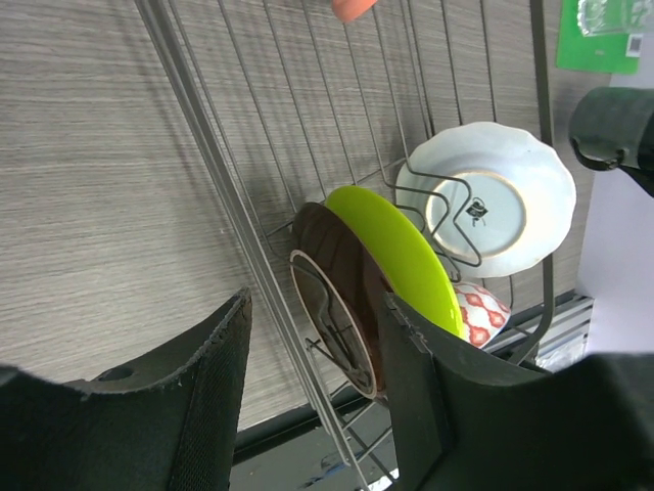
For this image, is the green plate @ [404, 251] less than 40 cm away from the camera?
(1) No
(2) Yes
2

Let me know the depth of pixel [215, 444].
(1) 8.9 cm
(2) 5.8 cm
1

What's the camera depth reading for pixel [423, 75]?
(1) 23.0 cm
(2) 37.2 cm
2

